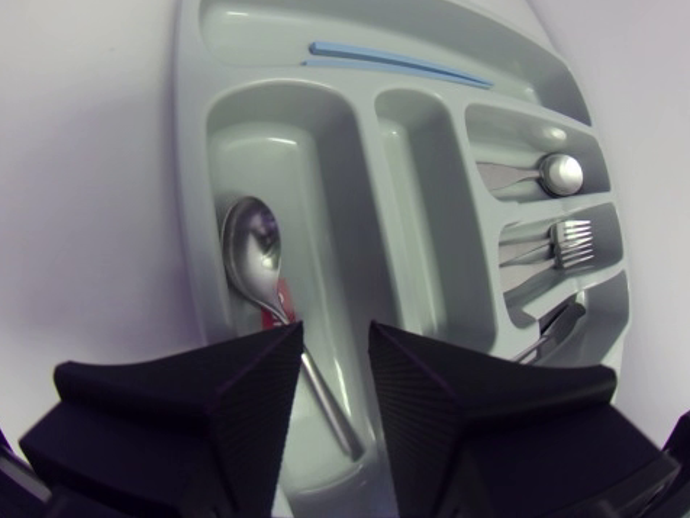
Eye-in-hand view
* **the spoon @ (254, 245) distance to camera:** 12 cm.
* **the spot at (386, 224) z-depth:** 12 cm.
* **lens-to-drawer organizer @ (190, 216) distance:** 9 cm.
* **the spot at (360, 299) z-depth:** 14 cm.
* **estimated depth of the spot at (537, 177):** 24 cm.
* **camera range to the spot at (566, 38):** 38 cm.
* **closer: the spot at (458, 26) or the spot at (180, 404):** The spot at (180, 404).
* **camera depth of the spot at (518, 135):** 21 cm.
